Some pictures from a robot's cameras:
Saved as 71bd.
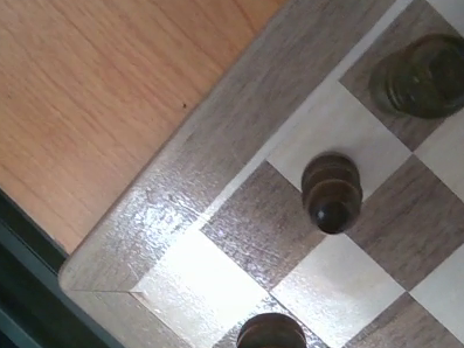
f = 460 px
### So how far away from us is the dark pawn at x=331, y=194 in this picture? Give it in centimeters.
9.7

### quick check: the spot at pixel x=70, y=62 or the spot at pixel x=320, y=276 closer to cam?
spot at pixel x=320, y=276

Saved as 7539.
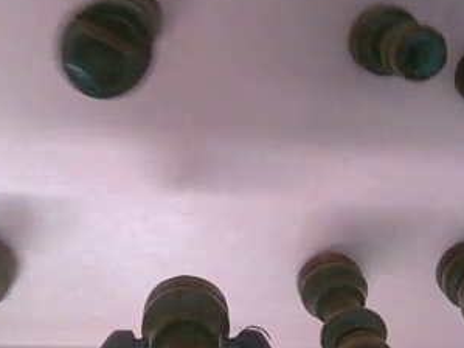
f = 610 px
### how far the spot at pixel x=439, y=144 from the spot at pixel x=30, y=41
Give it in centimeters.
10.2

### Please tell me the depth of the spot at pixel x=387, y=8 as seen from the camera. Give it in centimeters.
13.8

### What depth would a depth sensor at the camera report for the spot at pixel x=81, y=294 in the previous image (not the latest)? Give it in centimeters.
15.7

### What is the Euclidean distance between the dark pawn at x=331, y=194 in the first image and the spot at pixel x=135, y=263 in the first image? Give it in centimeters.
8.0

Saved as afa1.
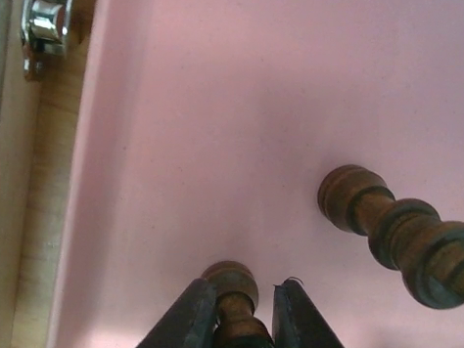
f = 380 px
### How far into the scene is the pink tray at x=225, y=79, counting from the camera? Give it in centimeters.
9.7

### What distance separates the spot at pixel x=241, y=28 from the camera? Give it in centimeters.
9.4

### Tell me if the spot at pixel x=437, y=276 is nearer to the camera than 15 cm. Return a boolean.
True

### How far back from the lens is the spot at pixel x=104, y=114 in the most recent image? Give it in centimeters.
9.1

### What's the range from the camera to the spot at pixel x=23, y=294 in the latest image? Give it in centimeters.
10.5

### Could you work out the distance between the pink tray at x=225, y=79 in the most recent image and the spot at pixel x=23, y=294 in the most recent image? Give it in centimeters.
7.9

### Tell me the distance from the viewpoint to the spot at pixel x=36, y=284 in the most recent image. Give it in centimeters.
10.5

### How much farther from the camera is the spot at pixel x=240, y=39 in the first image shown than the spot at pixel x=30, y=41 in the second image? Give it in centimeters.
2.2

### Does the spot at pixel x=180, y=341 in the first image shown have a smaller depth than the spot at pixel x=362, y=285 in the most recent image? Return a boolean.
False

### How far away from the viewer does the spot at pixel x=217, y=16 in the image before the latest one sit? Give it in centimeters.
13.9

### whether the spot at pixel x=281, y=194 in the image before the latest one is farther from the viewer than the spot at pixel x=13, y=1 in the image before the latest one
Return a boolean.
True

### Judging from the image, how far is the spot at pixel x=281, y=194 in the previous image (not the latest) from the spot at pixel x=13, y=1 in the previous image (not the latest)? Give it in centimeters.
8.0

